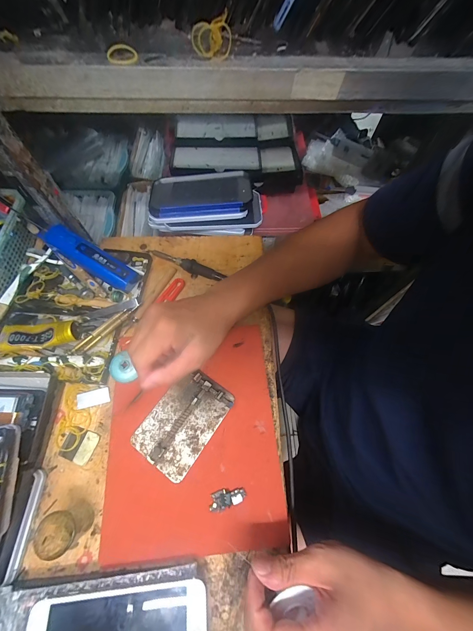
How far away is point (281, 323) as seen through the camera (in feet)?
1.699

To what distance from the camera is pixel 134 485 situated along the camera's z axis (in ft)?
0.954

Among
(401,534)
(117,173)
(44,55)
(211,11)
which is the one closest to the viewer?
(44,55)

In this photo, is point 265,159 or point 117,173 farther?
point 117,173

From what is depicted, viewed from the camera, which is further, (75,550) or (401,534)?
(401,534)

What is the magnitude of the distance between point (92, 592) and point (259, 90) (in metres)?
0.514

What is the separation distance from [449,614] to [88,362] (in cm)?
44.9

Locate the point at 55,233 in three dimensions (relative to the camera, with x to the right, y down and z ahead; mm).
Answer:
(-259, -117, 362)

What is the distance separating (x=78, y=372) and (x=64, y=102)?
30.9 cm

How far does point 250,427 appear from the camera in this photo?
31.9 cm

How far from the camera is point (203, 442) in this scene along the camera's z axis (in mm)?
310

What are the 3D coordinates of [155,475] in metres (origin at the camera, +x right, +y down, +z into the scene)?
(-0.095, 0.186, 0.296)

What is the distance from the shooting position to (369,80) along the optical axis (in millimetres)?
246

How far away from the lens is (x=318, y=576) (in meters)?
0.219

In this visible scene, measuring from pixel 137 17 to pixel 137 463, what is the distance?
0.483 m

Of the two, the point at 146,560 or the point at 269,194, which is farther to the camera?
the point at 269,194

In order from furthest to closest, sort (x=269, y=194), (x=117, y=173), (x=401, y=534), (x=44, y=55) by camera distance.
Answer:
(x=117, y=173), (x=269, y=194), (x=401, y=534), (x=44, y=55)

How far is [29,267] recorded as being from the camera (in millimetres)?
377

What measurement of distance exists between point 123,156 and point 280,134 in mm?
435

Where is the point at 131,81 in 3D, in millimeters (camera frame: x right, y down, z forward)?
(-103, -230, 248)

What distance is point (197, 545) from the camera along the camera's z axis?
0.271 m

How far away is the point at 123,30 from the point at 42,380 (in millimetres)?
407

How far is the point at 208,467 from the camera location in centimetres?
30.1
